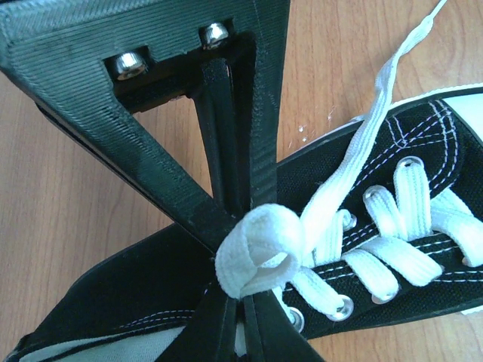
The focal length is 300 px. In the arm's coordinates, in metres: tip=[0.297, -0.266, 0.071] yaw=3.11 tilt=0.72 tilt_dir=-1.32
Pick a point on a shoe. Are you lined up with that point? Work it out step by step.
Shoe: pixel (121, 298)
Spot straight below the gripper: (240, 288)
Error right in the image ≈ -0.061 m
Error up in the image ≈ -0.008 m
Image right, in the arm's axes = (cos(yaw), sin(yaw)) = (cos(3.11), sin(3.11)) = (-1.000, 0.032)
Image up, in the arm's axes = (-sin(yaw), cos(yaw)) = (-0.032, -1.000)
Move = error right * image right + error up * image up = -0.061 * (-1.000, 0.032) + (-0.008) * (-0.032, -1.000) = (0.061, 0.006) m
Target = tip + move = (0.297, -0.266) + (0.061, 0.006) = (0.358, -0.260) m
Distance to move = sqrt(0.061^2 + 0.006^2) = 0.061 m
Lined up (within 0.02 m)? 0.061 >= 0.02, so no
